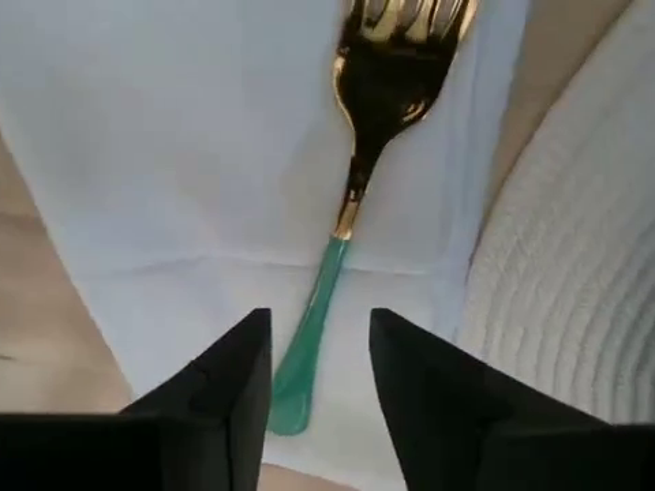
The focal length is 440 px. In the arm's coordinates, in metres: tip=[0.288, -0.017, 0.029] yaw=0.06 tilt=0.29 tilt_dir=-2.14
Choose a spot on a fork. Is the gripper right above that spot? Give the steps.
Fork: at (352, 205)
Going straight down, the gripper lands at: (319, 250)
Error right in the picture ≈ 0.008 m
Error up in the picture ≈ 0.017 m
Picture right, in the arm's axes = (cos(yaw), sin(yaw)) = (cos(0.06), sin(0.06)) = (0.998, 0.060)
Picture up, in the arm's axes = (-sin(yaw), cos(yaw)) = (-0.060, 0.998)
Move = error right · picture right + error up · picture up = 0.008 · (0.998, 0.060) + 0.017 · (-0.060, 0.998) = (0.007, 0.017) m
New position = tip + move = (0.288, -0.017) + (0.007, 0.017) = (0.295, 0.000) m
Length of the move = √(0.007² + 0.017²) = 0.018 m
Lined up (within 0.02 m)? 0.018 < 0.02, so yes
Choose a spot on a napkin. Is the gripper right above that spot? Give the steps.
Napkin: at (168, 162)
Going straight down, the gripper lands at: (319, 250)
Error right in the picture ≈ -0.049 m
Error up in the picture ≈ 0.024 m
Picture right, in the arm's axes = (cos(yaw), sin(yaw)) = (cos(0.06), sin(0.06)) = (0.998, 0.060)
Picture up, in the arm's axes = (-sin(yaw), cos(yaw)) = (-0.060, 0.998)
Move = error right · picture right + error up · picture up = -0.049 · (0.998, 0.060) + 0.024 · (-0.060, 0.998) = (-0.050, 0.021) m
New position = tip + move = (0.288, -0.017) + (-0.050, 0.021) = (0.238, 0.004) m
Length of the move = √((-0.050)² + 0.021²) = 0.054 m
Lined up (within 0.02 m)? 0.054 ≥ 0.02, so no
